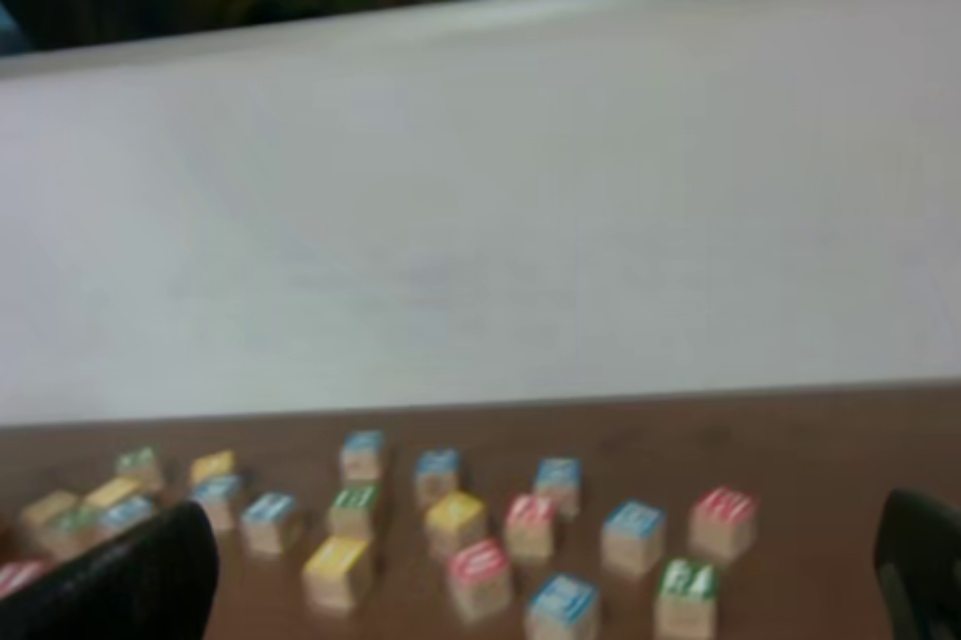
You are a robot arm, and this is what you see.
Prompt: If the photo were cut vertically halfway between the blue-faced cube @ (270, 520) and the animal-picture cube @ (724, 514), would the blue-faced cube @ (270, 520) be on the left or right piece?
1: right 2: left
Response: 2

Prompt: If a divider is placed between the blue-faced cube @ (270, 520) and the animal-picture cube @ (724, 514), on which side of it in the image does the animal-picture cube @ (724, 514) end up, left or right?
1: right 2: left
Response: 1

